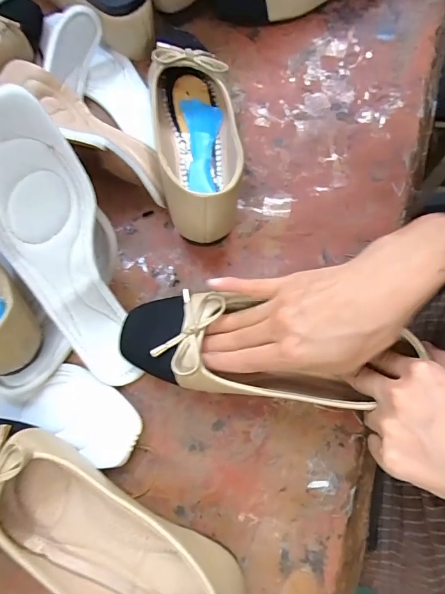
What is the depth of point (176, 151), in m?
0.365
